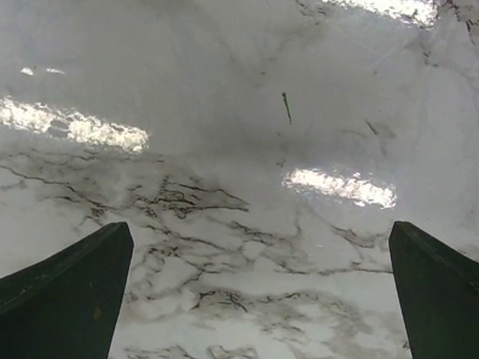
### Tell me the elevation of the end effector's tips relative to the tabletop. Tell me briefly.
To bring its tips level with the tabletop, the hand must descend 2.4 inches.

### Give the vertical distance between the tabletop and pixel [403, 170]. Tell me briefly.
Pixel [403, 170] is 0.0 inches above the tabletop.

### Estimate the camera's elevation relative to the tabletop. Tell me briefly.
The camera is 7.7 inches above the tabletop.

